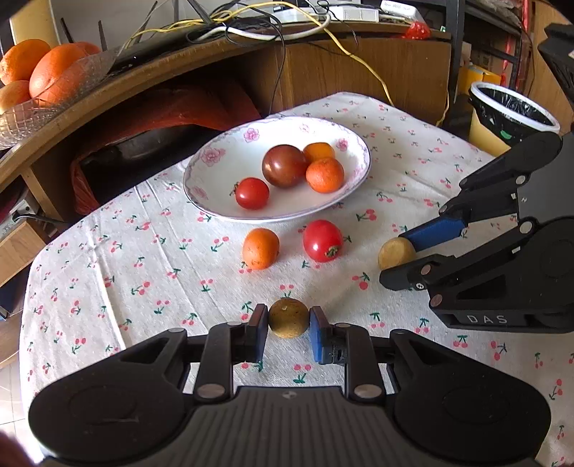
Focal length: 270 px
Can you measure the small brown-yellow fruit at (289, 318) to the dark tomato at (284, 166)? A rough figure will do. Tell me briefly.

Close to 0.14 m.

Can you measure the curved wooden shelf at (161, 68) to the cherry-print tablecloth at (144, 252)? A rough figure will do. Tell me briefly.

Close to 0.22 m.

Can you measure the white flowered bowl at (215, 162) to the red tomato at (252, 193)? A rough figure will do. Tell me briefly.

Close to 0.09 m.

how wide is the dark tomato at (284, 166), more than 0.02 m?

Yes.

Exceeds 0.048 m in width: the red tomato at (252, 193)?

No.

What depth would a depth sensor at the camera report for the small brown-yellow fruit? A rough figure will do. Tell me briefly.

Roughly 0.14 m.

